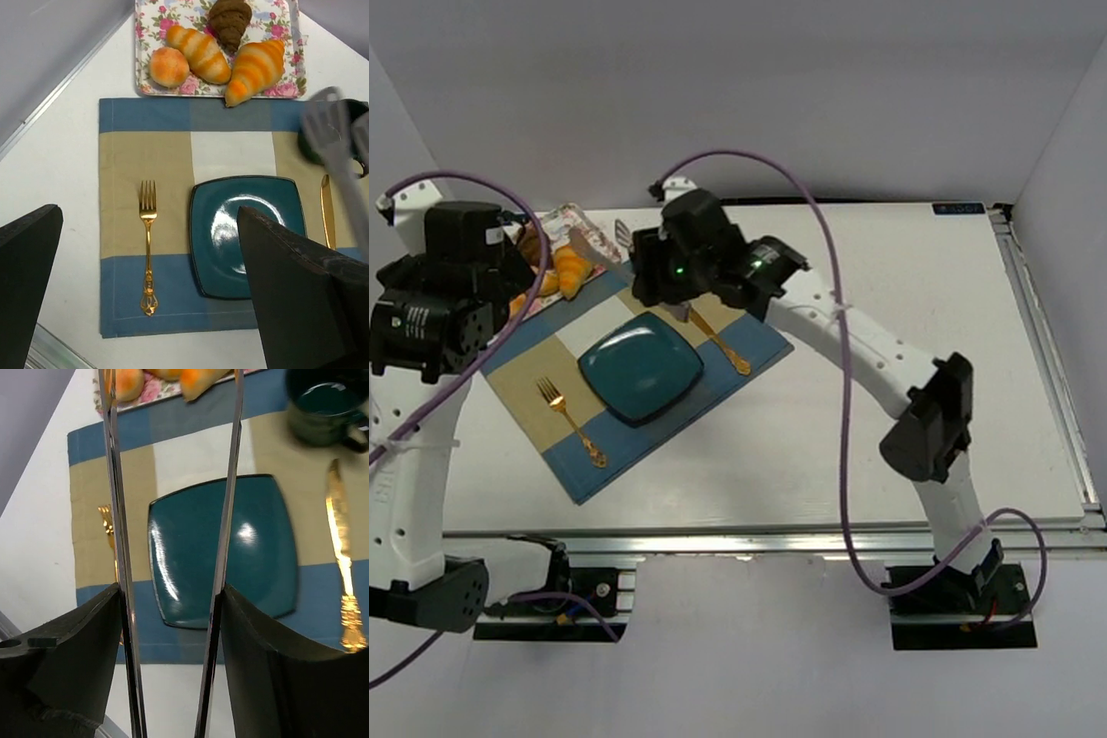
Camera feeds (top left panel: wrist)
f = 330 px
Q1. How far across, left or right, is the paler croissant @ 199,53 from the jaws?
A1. Right 6.7 cm.

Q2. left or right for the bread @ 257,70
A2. Right.

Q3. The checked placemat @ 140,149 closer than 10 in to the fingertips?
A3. No.

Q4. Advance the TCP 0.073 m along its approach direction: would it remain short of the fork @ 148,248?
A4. Yes.

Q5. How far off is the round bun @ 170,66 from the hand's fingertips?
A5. 41.5 cm.

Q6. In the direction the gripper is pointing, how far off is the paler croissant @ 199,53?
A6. 41.0 cm.

